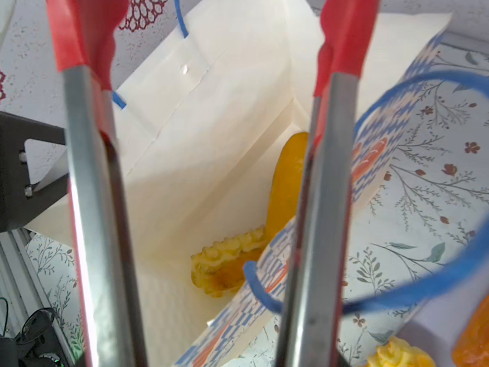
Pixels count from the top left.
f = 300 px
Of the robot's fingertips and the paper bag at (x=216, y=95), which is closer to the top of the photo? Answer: The paper bag at (x=216, y=95) is closer to the top edge than the robot's fingertips.
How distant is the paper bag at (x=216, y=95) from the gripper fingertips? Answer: That's about 0.204 meters.
